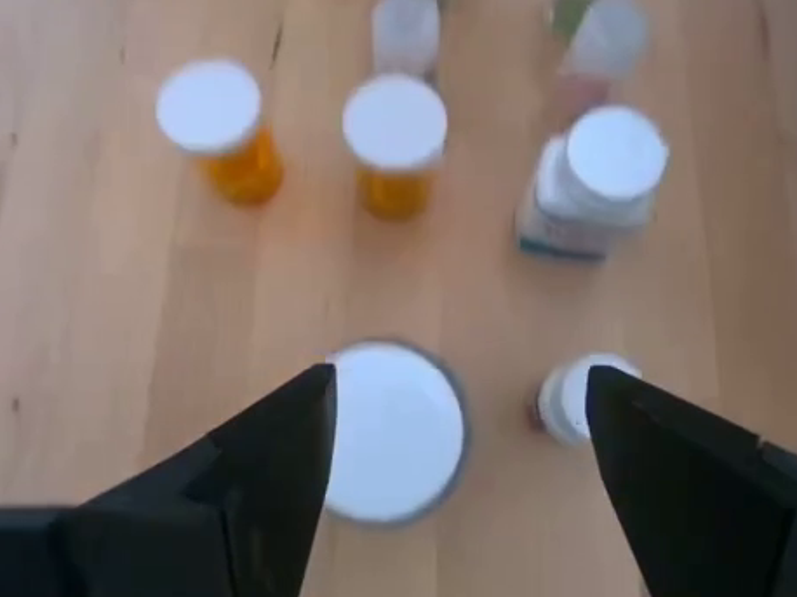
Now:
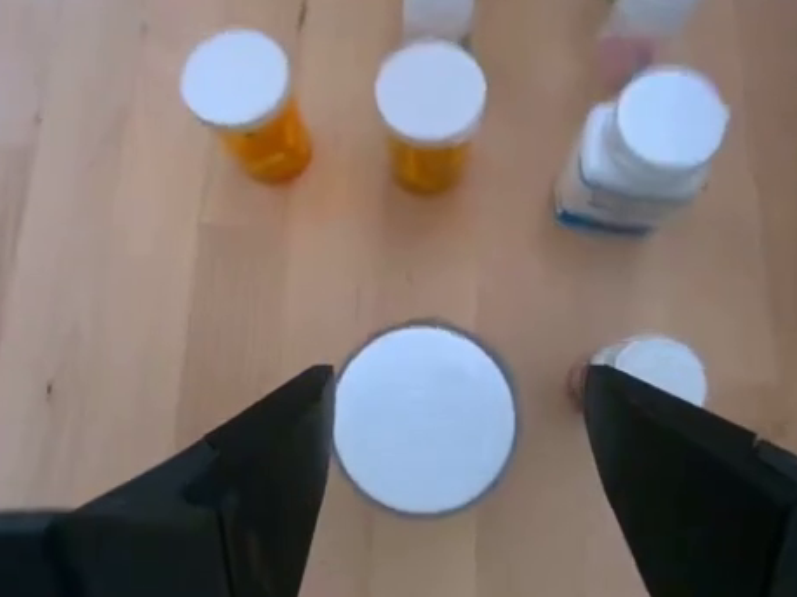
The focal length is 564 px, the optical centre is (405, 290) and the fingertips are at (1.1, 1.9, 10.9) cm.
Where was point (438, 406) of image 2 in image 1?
[392, 419]
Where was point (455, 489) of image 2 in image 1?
[405, 499]
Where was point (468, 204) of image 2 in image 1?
[433, 228]
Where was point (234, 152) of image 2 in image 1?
[207, 176]
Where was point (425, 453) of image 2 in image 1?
[379, 463]
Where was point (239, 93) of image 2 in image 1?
[213, 121]
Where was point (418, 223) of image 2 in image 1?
[385, 246]
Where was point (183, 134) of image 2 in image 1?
[158, 156]
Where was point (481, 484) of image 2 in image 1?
[430, 495]
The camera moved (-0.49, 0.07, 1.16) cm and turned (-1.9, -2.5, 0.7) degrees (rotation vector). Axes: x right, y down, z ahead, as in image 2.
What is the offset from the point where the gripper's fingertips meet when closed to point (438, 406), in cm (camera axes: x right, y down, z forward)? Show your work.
Same point in image 1: (392, 419)
Lens distortion: small
Without the rotation = (392, 419) rotated by (1.9, 2.5, -0.7) degrees = (418, 399)
Parallax in x = 418 - 438 = -20 px
Pixels from centre = 418 - 405 = 13 px
Depth = (focal length · move right - pixels from centre · move ahead) / parallax = (564 · (-0.49) - 13 · 1.16) / (-20) = (-276.36 - 15.08) / (-20) = -291.44 / (-20) = 14.6 cm
Right of the camera = (x - centre x) · depth / focal length = (438 - 405) · 14.6 / 564 = 0.9 cm
Down from the camera = (y - centre y) · depth / focal length = (406 - 290) · 14.6 / 564 = 3.0 cm
Offset = (right, down, depth) - fingertips = (0.9, 3.0, 14.6) - (1.1, 1.9, 10.9) = (-0.2, 1.1, 3.7) cm
Between the fingers? no
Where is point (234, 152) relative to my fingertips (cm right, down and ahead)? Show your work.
Same point in image 1: (207, 176)
Lens distortion: small
Without the rotation = (207, 176) rotated by (1.9, 2.5, -0.7) degrees = (231, 160)
Parallax in y = 160 - 152 = 8 px, too small to triangulate
Depth by eye ≈ 26.0 cm
Right of the camera = (x - centre x) · depth / focal length = (234 - 405) · 26.0 / 564 = -7.9 cm
Down from the camera = (y - centre y) · depth / focal length = (152 - 290) · 26.0 / 564 = -6.4 cm
Offset = (right, down, depth) - fingertips = (-7.9, -6.4, 26.0) - (1.1, 1.9, 10.9) = (-9.0, -8.3, 15.1) cm
Between the fingers? no
